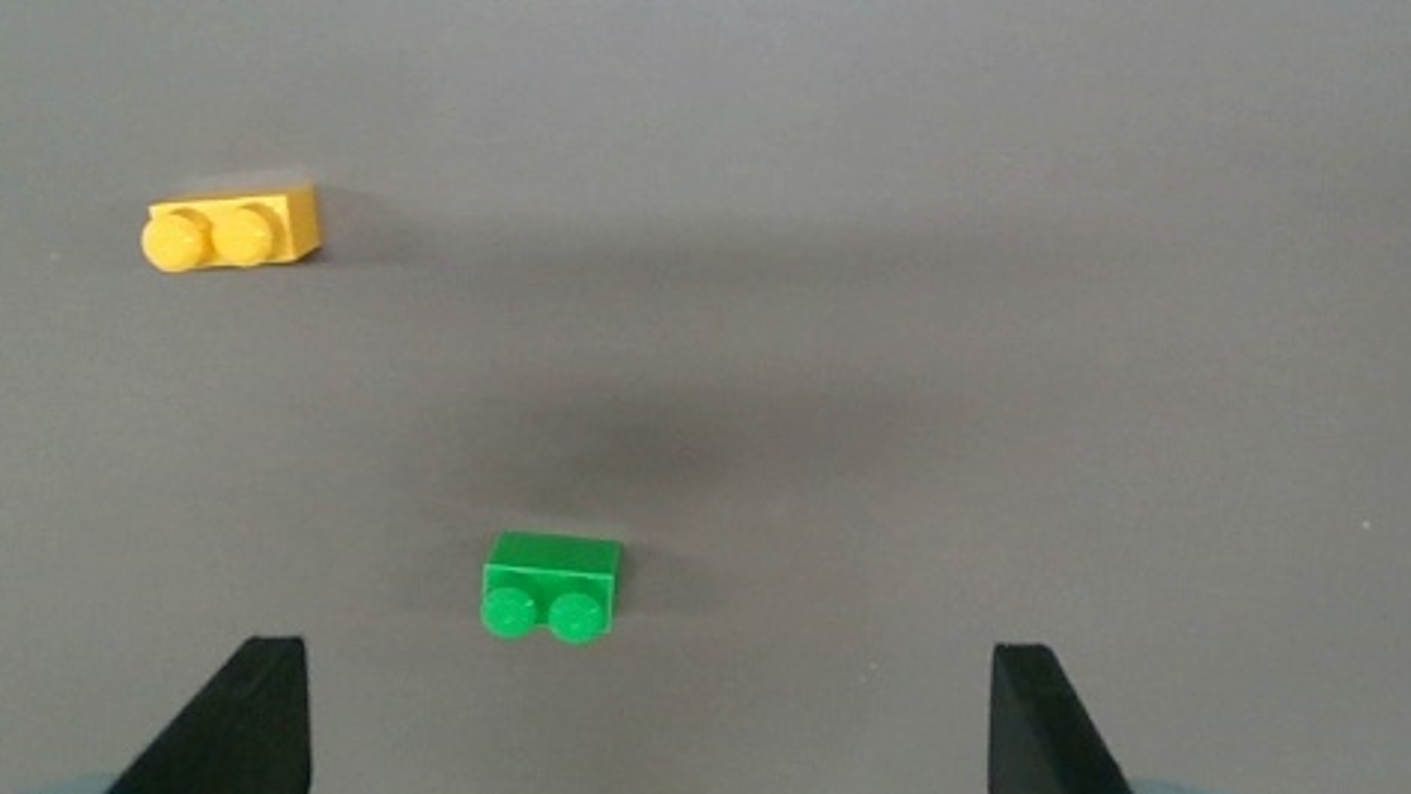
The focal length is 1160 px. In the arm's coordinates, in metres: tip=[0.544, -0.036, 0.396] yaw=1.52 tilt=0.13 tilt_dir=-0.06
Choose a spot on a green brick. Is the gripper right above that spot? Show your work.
Green brick: at (556, 583)
Spot straight below the gripper: (707, 175)
Offset right in the picture ≈ -0.076 m
Offset up in the picture ≈ -0.190 m
Picture right, in the arm's axes = (cos(yaw), sin(yaw)) = (cos(1.52), sin(1.52)) = (0.051, 0.999)
Picture up, in the arm's axes = (-sin(yaw), cos(yaw)) = (-0.999, 0.051)
Move = offset right · picture right + offset up · picture up = -0.076 · (0.051, 0.999) + (-0.190) · (-0.999, 0.051) = (0.186, -0.086) m
Goal = tip + move = (0.544, -0.036) + (0.186, -0.086) = (0.730, -0.122) m
Length of the move = √(0.186² + (-0.086)²) = 0.205 m
Lined up (within 0.02 m)? 0.205 ≥ 0.02, so no
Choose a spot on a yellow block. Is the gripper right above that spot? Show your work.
Yellow block: at (225, 231)
Spot straight below the gripper: (707, 175)
Offset right in the picture ≈ -0.214 m
Offset up in the picture ≈ -0.012 m
Picture right, in the arm's axes = (cos(yaw), sin(yaw)) = (cos(1.52), sin(1.52)) = (0.051, 0.999)
Picture up, in the arm's axes = (-sin(yaw), cos(yaw)) = (-0.999, 0.051)
Move = offset right · picture right + offset up · picture up = -0.214 · (0.051, 0.999) + (-0.012) · (-0.999, 0.051) = (0.001, -0.214) m
Goal = tip + move = (0.544, -0.036) + (0.001, -0.214) = (0.545, -0.250) m
Length of the move = √(0.001² + (-0.214)²) = 0.214 m
Lined up (within 0.02 m)? 0.214 ≥ 0.02, so no
